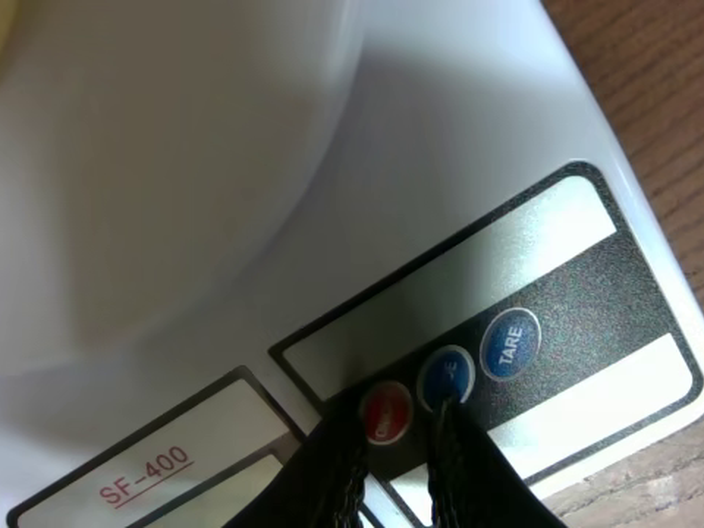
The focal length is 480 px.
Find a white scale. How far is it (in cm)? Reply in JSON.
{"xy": [559, 264], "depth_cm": 8.7}
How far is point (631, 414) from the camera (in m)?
0.095
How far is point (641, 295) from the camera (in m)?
0.088
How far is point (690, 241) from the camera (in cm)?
10.4
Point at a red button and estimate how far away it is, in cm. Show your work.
Pixel: (386, 415)
Opposite edges: (361, 413), (412, 413)
Size in the image = 412 - 361 = 51 px
Physical size ≈ 1.0 cm
Distance = focal length * physical size / size in the image = 480 * 1.0 / 51 = 9.4 cm
